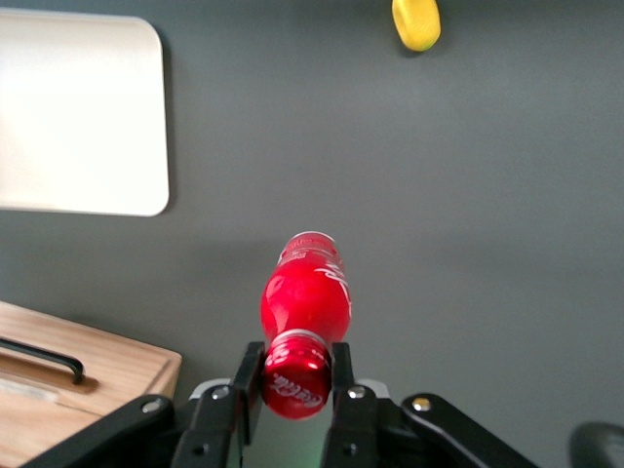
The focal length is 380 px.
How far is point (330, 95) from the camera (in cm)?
52.2
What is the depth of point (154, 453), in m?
0.079
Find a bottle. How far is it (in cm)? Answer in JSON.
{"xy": [306, 301], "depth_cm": 17.0}
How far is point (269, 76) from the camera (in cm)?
51.5
